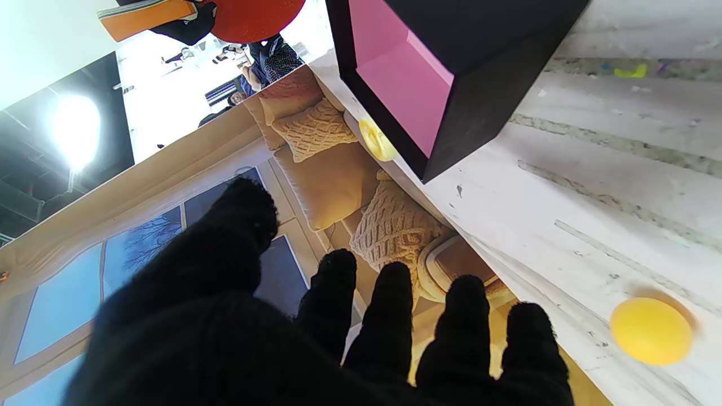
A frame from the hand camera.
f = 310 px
Going straight from the surface at (x=382, y=139) to the surface at (x=198, y=105) covers 4.21 m.
The distance from the camera to the surface at (x=9, y=101) is 0.95 m.
The distance from the camera to the surface at (x=198, y=105) is 3.91 m.
Comparing how far the surface at (x=656, y=309) and the surface at (x=188, y=120) are from the camera, the nearer is the surface at (x=656, y=309).
Of the surface at (x=575, y=97) and the surface at (x=382, y=139), the one with the larger depth is the surface at (x=382, y=139).
